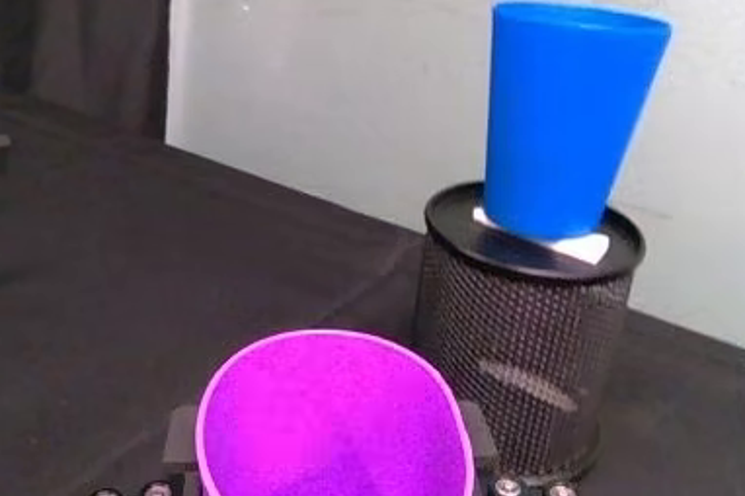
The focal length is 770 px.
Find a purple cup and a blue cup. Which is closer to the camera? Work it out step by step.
Purple cup: at (332, 438), depth ~ 16.7 cm
Blue cup: at (574, 67), depth ~ 25.8 cm
Depths: 16.7 < 25.8
Closer: purple cup
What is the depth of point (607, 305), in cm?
27.5
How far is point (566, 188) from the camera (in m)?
0.278
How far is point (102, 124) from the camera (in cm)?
70.3
